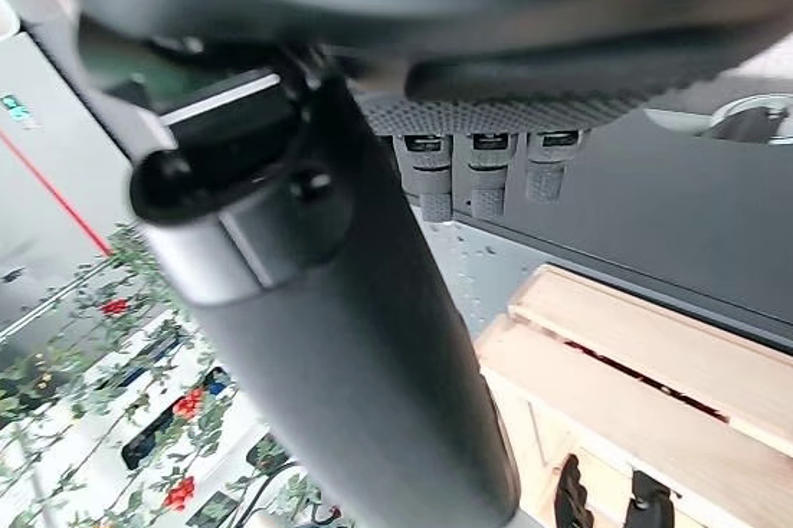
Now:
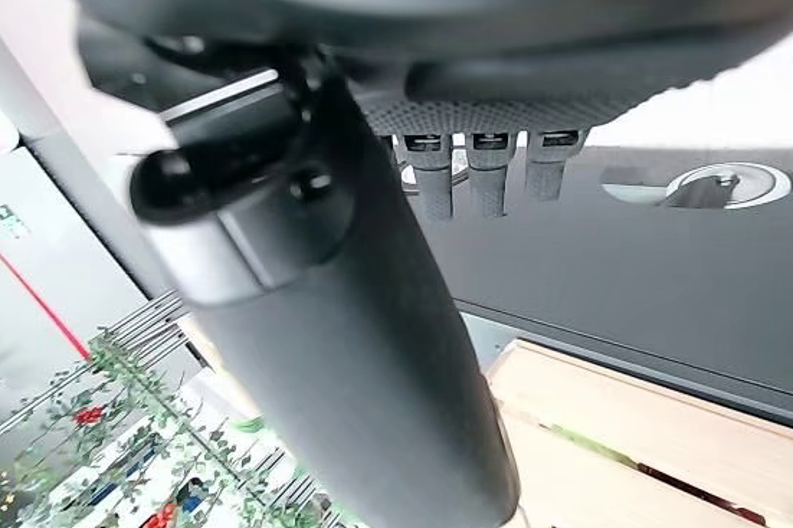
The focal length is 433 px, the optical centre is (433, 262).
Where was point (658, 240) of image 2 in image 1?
[699, 173]
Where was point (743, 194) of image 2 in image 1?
[791, 130]
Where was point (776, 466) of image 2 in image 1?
[784, 393]
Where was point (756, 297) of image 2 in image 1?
[791, 236]
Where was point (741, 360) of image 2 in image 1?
[767, 296]
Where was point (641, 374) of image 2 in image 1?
[666, 304]
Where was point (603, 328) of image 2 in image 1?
[634, 258]
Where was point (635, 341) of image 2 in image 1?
[664, 272]
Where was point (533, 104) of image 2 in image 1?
on the gripper
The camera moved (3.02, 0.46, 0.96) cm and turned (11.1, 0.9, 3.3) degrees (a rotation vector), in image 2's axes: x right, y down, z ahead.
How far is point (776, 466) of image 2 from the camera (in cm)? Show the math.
Match in image 1: (784, 393)
Lens distortion: small
Without the rotation = (784, 393) rotated by (-11.1, -0.9, -3.3) degrees = (809, 467)
Shift in x = 809 - 776 = 33 px
Pixels from centre = 809 - 433 = 376 px
Depth = (focal length * move right - pixels from centre * move ahead) / shift = (433 * 3.02 - 376 * 0.96) / 33 = (1307.66 - 360.96) / 33 = 946.7 / 33 = 28.7 cm
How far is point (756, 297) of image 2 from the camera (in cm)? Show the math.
Match in image 1: (791, 236)
Lens distortion: small
Without the rotation = (791, 236) rotated by (-11.1, -0.9, -3.3) degrees = (781, 300)
Shift in x = 781 - 756 = 25 px
Pixels from centre = 781 - 433 = 348 px
Depth = (focal length * move right - pixels from centre * move ahead) / shift = (433 * 3.02 - 348 * 0.96) / 25 = (1307.66 - 334.08) / 25 = 973.58 / 25 = 38.9 cm
